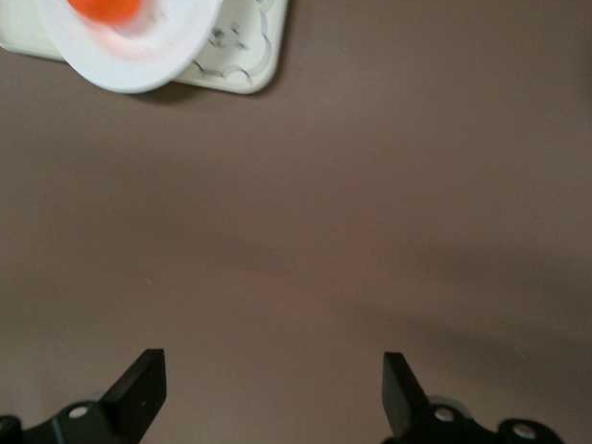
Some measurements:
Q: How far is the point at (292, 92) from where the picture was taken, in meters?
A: 0.369
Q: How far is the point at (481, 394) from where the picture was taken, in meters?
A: 0.359
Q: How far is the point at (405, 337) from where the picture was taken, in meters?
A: 0.373
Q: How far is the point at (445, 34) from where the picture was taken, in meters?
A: 0.319
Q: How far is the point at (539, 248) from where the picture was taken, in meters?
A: 0.323
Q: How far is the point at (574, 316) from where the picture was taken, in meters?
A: 0.323
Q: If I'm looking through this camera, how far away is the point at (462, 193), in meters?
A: 0.335
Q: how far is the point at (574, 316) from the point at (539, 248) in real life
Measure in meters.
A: 0.069
